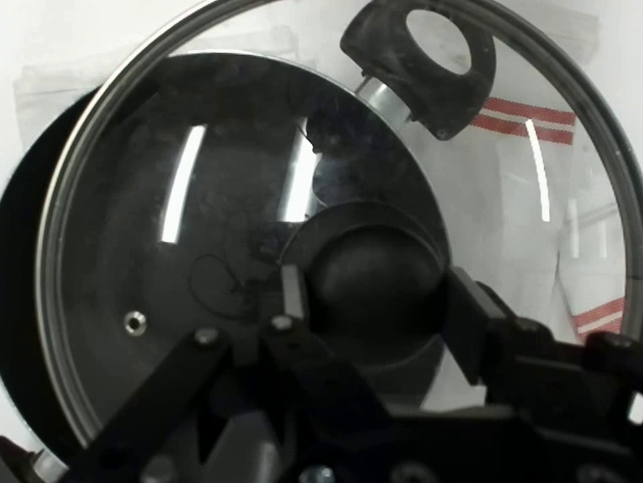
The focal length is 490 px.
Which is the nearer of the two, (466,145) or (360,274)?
(360,274)

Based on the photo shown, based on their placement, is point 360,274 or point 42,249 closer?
point 360,274

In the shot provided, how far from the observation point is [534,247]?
392mm

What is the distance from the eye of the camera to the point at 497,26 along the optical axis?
0.686 feet

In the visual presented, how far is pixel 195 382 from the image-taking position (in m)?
0.10

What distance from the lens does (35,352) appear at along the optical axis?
10.52 inches

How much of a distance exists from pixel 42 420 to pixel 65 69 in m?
0.23

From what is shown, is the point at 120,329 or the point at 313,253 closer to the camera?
the point at 313,253

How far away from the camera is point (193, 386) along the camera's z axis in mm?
99

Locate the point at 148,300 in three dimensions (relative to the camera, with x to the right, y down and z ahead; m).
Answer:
(-0.073, 0.025, 0.202)

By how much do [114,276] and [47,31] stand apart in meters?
0.23

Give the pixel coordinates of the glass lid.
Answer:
[245, 228]

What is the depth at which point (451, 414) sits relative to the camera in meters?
0.10

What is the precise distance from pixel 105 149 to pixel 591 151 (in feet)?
1.18

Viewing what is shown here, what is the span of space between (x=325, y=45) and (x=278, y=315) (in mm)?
285

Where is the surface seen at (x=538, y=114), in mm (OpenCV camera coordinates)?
(164, -96, 389)

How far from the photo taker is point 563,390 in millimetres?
100

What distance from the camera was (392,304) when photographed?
161 mm
